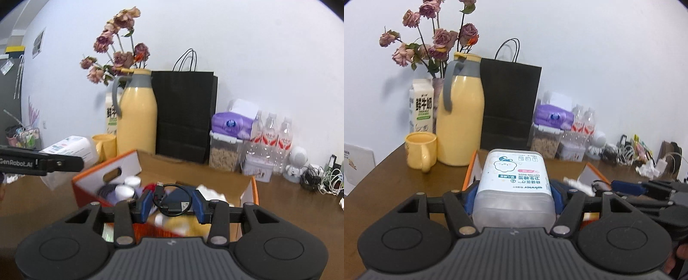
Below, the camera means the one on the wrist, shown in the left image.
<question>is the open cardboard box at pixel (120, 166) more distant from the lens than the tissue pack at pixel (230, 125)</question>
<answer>no</answer>
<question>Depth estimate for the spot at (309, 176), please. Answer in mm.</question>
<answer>Somewhere near 444 mm.</answer>
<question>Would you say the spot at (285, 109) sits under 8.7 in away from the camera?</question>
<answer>no</answer>
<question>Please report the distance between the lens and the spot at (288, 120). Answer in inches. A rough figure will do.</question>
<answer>18 in or so.</answer>
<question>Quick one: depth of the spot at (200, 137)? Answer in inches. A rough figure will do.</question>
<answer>About 21 in from the camera.</answer>
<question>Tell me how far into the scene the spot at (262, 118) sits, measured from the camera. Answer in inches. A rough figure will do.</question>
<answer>Somewhere near 21 in.</answer>
